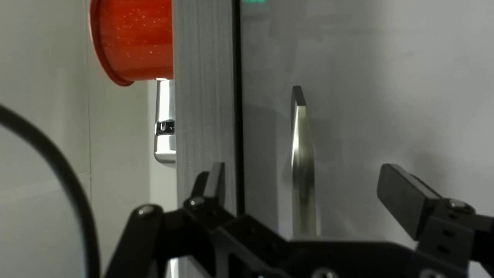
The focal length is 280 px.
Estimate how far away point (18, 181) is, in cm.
61.6
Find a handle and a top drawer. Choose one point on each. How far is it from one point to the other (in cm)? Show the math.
Handle: pixel (302, 165), depth ≈ 17.7 cm
Top drawer: pixel (344, 123), depth ≈ 19.9 cm
Difference across the image ≈ 4.4 cm
Depth difference = 19.9 - 17.7 = 2.2 cm
Straight-line distance = √(difference across the image² + depth difference²) = √(4.4² + 2.2²) = 4.9 cm
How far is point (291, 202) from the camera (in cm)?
19.5
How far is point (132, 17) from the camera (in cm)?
22.3
